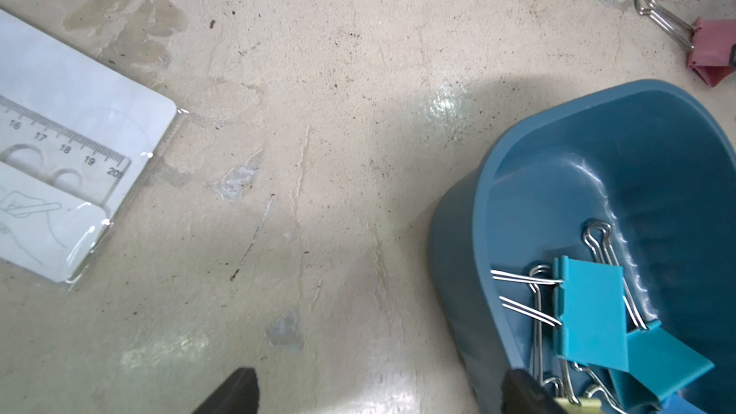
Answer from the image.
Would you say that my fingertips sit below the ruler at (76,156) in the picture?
yes
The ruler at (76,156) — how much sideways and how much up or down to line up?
12.4 cm left; 4.7 cm up
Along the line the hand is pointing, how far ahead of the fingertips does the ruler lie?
approximately 5.8 cm
